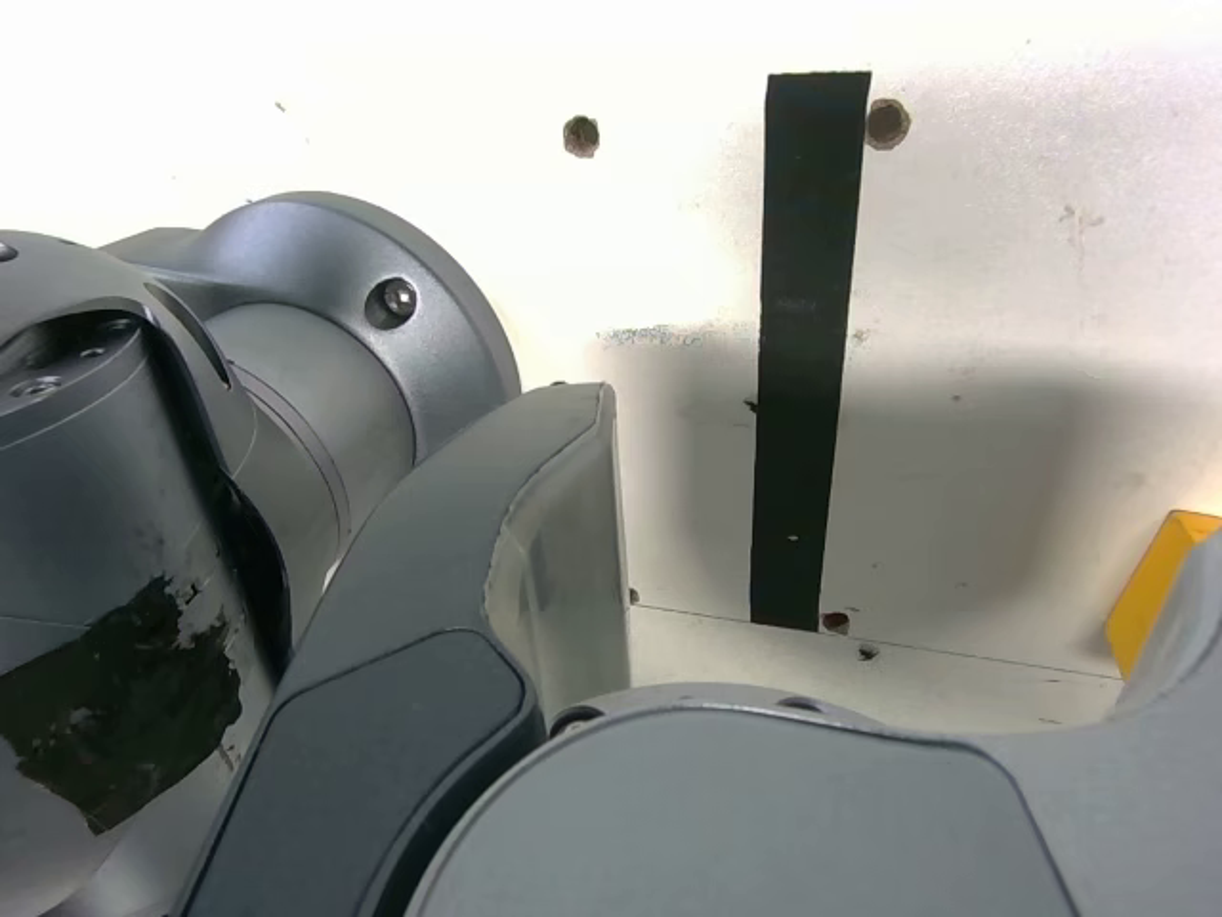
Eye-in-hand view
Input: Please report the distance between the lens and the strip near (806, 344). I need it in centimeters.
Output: 17.7 cm.
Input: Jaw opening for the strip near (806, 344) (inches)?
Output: 0.8 in.
